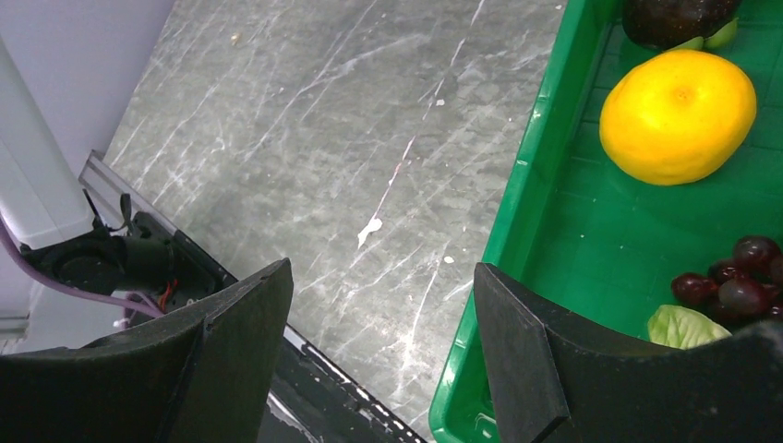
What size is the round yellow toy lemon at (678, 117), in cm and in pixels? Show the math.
Actual span ≈ 7.2 cm
Opposite edges: (629, 72), (726, 160)
Span in the image = sqrt((726 - 629)^2 + (160 - 72)^2) = 131 px
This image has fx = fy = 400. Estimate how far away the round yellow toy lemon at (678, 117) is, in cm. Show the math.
Distance = focal length * actual span / span in the image = 400 * 7.2 / 131 = 22.0 cm
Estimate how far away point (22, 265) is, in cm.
35.0
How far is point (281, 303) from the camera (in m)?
0.136
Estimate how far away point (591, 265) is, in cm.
28.1
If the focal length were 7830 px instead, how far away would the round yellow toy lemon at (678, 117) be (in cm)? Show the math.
Distance = focal length * actual span / span in the image = 7830 * 7.2 / 131 = 430.4 cm
